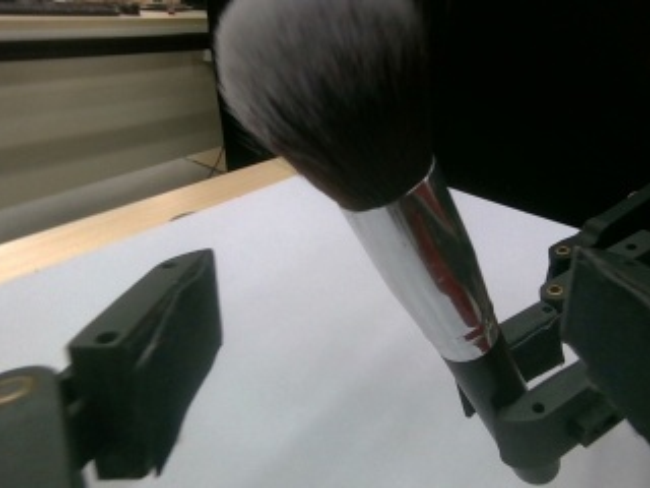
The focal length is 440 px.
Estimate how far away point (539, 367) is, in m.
0.15
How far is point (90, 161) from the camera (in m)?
1.42
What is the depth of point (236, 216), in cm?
44.1
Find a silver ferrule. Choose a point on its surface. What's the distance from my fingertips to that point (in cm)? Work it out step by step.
Where the fingertips would meet: at (387, 273), depth ≈ 11.4 cm
Silver ferrule: at (411, 232), depth ≈ 8.7 cm
Forward = object depth - fingertip depth = 8.7 - 11.4 = -2.7 cm
Right of the fingertips ≈ 0.3 cm
Down from the fingertips ≈ -1.0 cm
Total distance = √(forward² + right² + down²) = √((-2.7)² + 0.3² + (-1.0)²) = 2.9 cm
